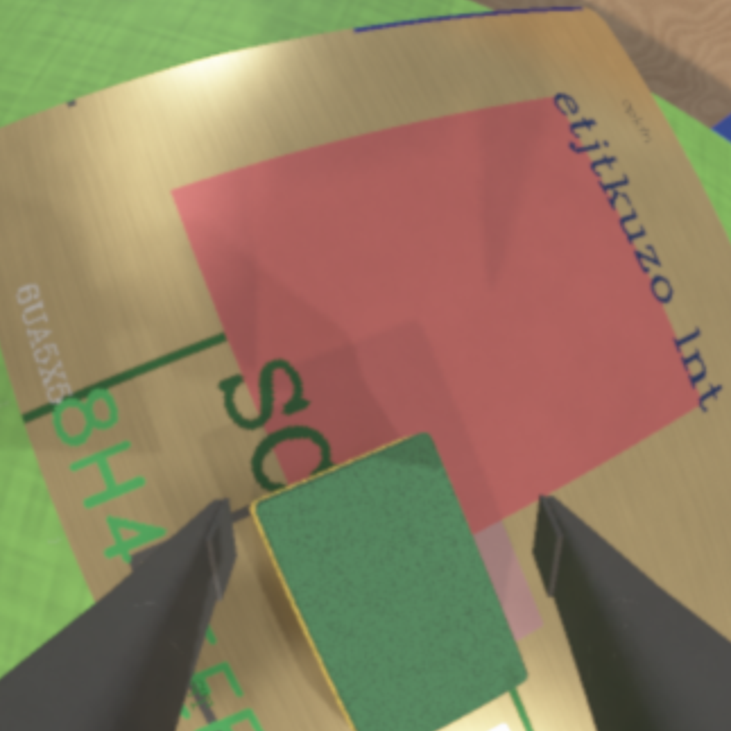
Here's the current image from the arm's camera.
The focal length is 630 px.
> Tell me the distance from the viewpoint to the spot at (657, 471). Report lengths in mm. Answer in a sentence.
From the viewpoint of this photo, the spot at (657, 471) is 233 mm away.
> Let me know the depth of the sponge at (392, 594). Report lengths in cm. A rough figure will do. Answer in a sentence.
The z-distance from the camera to the sponge at (392, 594) is 17 cm.
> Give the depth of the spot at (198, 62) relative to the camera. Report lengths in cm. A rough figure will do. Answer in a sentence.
The estimated depth of the spot at (198, 62) from the camera is 22 cm.
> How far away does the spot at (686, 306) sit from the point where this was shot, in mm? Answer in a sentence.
The depth of the spot at (686, 306) is 255 mm.
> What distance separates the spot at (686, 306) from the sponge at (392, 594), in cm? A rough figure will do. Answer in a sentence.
The distance separating the spot at (686, 306) and the sponge at (392, 594) is roughly 18 cm.
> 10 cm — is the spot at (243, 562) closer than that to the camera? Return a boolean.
false
